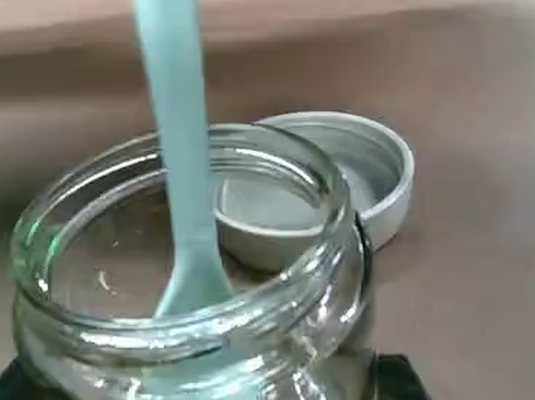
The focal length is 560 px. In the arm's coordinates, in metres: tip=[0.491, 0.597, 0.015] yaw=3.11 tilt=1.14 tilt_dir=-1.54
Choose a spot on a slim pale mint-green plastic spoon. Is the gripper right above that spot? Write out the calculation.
Slim pale mint-green plastic spoon: pixel (168, 55)
Spot straight below the gripper: (216, 361)
Gap right in the image ≈ 0.007 m, ignoring height (the point only appears left of the landing spot because of the viewpoint)
Gap up in the image ≈ -0.003 m
Image right, in the arm's axes = (cos(yaw), sin(yaw)) = (cos(3.11), sin(3.11)) = (-1.000, 0.032)
Image up, in the arm's axes = (-sin(yaw), cos(yaw)) = (-0.032, -1.000)
Move = gap right · image right + gap up · image up = 0.007 · (-1.000, 0.032) + (-0.003) · (-0.032, -1.000) = (-0.007, 0.003) m
Goal = tip + move = (0.491, 0.597) + (-0.007, 0.003) = (0.484, 0.600) m
Distance to move = √((-0.007)² + 0.003²) = 0.008 m
Lined up (within 0.02 m)? 0.008 < 0.02, so yes
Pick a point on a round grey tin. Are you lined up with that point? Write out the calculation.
Round grey tin: pixel (392, 193)
Spot straight below the gripper: (216, 361)
Gap right in the image ≈ 0.061 m
Gap up in the image ≈ 0.058 m
Image right, in the arm's axes = (cos(yaw), sin(yaw)) = (cos(3.11), sin(3.11)) = (-1.000, 0.032)
Image up, in the arm's axes = (-sin(yaw), cos(yaw)) = (-0.032, -1.000)
Move = gap right · image right + gap up · image up = 0.061 · (-1.000, 0.032) + 0.058 · (-0.032, -1.000) = (-0.063, -0.056) m
Goal = tip + move = (0.491, 0.597) + (-0.063, -0.056) = (0.428, 0.541) m
Distance to move = √((-0.063)² + (-0.056)²) = 0.084 m
Lined up (within 0.02 m)? 0.084 ≥ 0.02, so no
